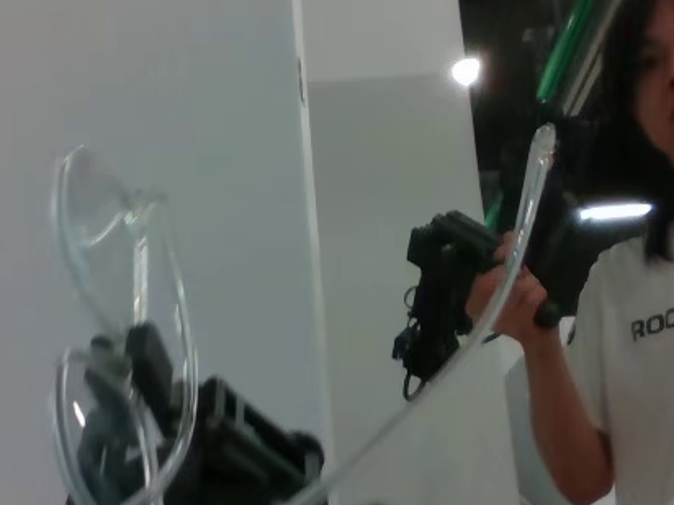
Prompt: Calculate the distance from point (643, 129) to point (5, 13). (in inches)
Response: ~29.1 inches

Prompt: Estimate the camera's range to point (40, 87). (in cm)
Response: ~91.1 centimeters

